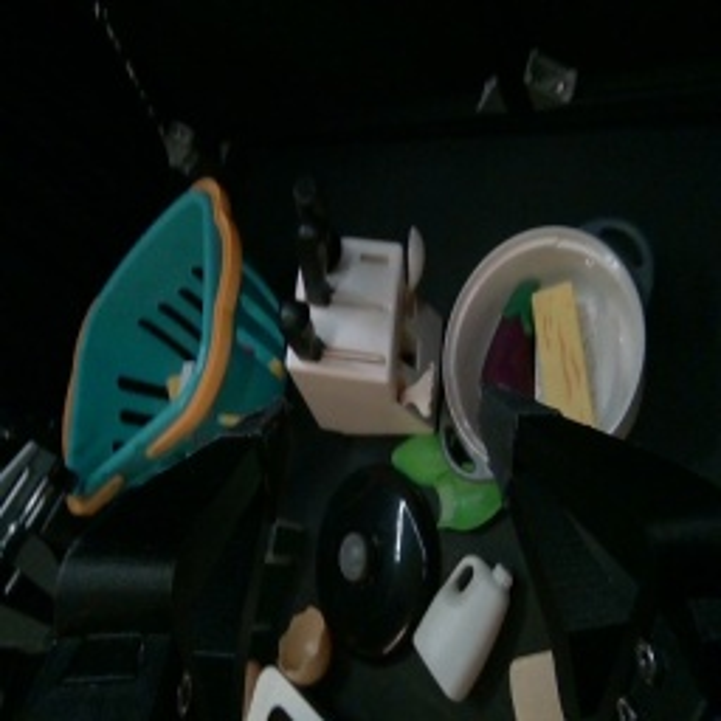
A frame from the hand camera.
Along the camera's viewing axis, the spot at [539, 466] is 4.3 in out.
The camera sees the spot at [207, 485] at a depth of 3.6 in.
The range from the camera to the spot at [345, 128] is 19.2 in.
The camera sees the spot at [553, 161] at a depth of 13.4 in.
